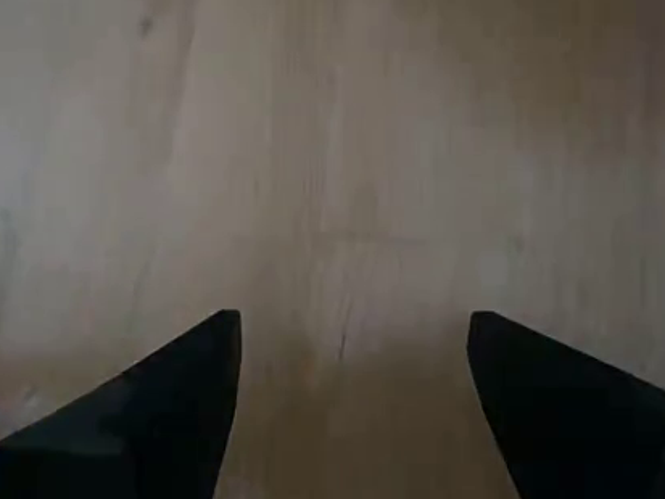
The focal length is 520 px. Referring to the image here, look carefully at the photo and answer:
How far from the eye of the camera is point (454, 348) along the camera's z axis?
0.379 feet

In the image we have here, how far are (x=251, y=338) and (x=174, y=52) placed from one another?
8.5cm

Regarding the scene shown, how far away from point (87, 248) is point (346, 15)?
0.094 metres

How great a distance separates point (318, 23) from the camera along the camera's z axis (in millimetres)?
140

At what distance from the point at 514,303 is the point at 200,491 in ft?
0.243

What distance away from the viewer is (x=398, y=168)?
12.6 cm

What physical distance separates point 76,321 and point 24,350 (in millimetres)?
16

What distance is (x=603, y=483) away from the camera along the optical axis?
0.224ft

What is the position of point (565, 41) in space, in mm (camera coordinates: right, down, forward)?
(55, -50, 125)

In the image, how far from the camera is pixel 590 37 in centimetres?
12.5

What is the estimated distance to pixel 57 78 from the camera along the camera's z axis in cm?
15.3

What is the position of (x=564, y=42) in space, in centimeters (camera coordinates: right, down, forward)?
(5.5, -4.9, 12.5)

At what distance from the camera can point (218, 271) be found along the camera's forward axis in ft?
0.424

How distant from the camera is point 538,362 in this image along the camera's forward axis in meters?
0.083

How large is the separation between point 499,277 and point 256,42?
0.293ft

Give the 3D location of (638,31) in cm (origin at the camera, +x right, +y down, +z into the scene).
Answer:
(7.1, -5.1, 12.3)

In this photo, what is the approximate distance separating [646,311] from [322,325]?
68 mm

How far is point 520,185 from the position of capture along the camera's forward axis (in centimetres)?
12.0
